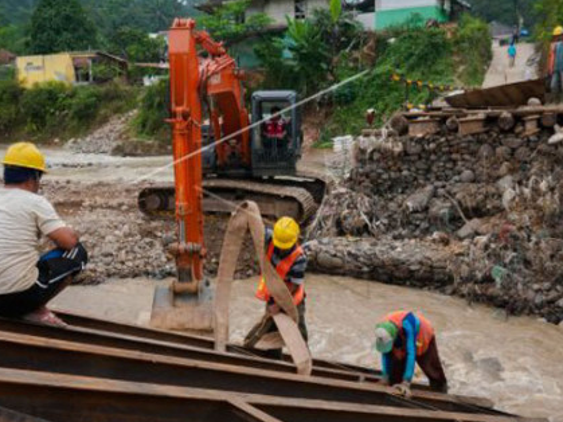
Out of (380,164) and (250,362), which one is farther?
(380,164)

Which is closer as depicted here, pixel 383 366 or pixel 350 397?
pixel 350 397

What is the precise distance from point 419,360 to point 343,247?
170 inches

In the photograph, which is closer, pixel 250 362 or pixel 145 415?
pixel 145 415

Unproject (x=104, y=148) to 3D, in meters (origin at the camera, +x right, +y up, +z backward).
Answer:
(-10.66, 3.76, -29.82)

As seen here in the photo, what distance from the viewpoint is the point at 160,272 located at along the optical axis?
860cm

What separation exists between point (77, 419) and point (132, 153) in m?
26.6

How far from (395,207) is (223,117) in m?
3.58

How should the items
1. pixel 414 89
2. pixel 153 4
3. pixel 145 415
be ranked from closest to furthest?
pixel 145 415
pixel 414 89
pixel 153 4

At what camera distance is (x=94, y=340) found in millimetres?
2864

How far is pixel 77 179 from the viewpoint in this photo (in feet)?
60.3

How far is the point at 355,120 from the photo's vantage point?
25.2m

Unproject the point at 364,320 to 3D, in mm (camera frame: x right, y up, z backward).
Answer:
(1133, -1499, -7240)

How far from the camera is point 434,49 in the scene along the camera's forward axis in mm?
26025

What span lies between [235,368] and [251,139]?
746 cm

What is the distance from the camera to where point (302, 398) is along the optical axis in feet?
9.43

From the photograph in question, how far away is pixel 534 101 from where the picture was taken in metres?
8.88

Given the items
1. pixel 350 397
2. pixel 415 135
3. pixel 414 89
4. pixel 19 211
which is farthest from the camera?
pixel 414 89

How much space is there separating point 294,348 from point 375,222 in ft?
20.9

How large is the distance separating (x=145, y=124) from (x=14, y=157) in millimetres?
27912

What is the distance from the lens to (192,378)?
8.27 ft

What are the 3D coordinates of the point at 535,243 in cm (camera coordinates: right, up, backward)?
(351, -44, -738)

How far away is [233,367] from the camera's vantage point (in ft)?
8.70
